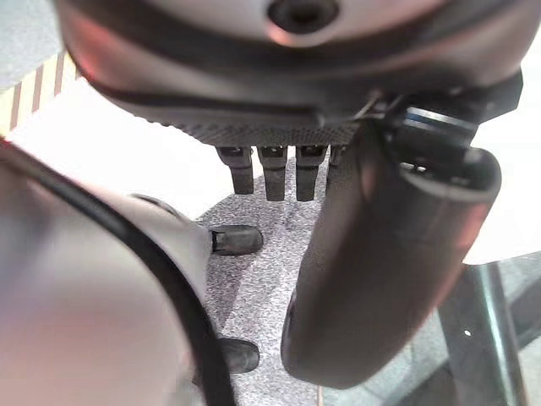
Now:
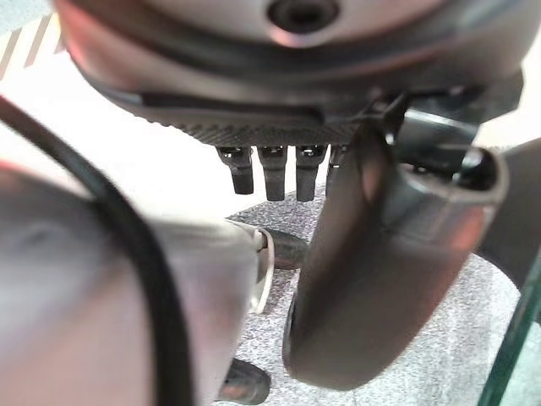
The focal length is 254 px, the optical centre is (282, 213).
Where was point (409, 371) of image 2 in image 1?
hidden
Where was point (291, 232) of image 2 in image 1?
[245, 223]
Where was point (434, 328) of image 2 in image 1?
hidden
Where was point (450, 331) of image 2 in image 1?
hidden
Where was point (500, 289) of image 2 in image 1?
hidden
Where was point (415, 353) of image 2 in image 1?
hidden
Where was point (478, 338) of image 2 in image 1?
hidden
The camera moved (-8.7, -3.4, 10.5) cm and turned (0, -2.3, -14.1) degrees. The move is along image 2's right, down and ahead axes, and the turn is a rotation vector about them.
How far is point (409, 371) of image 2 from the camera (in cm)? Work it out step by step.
Match in image 1: hidden, so can't triangulate
Depth by eye ≈ 52.5 cm
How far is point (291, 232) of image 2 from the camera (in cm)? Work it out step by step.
Match in image 1: (245, 223)
Lens distortion: small
Corrected for the turn = (245, 223) rotated by (0, 2.3, 14.1) degrees = (254, 215)
Parallax in x = 254 − 291 = -37 px
Pixels from centre = 254 − 282 = -28 px
Depth = (focal length × move right − pixels from centre × move ahead) / parallax = (254 × (-8.7) − (-28) × 10.5) / (-37) = (-2209.8 − (-294)) / (-37) = -1915.8 / (-37) = 51.8 cm
